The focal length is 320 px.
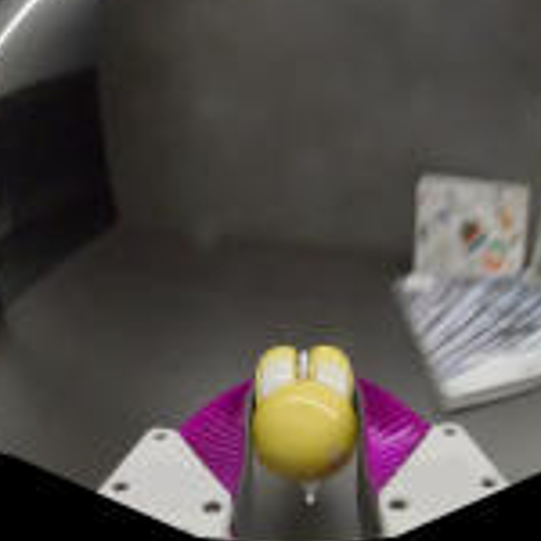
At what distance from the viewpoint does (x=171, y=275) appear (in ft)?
1.700

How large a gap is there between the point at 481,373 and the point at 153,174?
700mm

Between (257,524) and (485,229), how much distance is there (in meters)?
0.502

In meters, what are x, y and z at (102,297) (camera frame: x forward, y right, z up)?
(0.472, -0.281, -0.046)

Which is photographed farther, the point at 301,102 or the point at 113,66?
the point at 113,66

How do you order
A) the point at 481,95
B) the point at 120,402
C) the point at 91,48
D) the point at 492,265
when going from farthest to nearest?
the point at 91,48 > the point at 492,265 > the point at 481,95 > the point at 120,402

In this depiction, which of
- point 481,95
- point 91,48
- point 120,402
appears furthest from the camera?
point 91,48

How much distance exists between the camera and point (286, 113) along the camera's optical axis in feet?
1.602

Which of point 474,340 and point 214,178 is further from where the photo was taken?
point 214,178

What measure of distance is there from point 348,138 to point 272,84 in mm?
161

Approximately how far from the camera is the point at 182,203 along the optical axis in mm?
659

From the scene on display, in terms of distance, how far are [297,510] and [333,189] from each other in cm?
47.6

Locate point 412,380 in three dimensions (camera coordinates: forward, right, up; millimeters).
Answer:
(295, 148, -118)

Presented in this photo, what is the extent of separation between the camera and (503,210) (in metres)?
0.404

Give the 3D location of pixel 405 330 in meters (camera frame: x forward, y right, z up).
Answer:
(0.363, 0.167, -0.075)

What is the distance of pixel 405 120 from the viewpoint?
42.3 cm

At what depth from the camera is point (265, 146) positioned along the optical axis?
532 mm

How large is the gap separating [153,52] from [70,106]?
237mm

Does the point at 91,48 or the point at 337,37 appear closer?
the point at 337,37

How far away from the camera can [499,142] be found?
374 mm

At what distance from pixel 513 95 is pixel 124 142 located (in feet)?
2.601

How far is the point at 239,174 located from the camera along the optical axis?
0.577m

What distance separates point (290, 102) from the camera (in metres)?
0.476
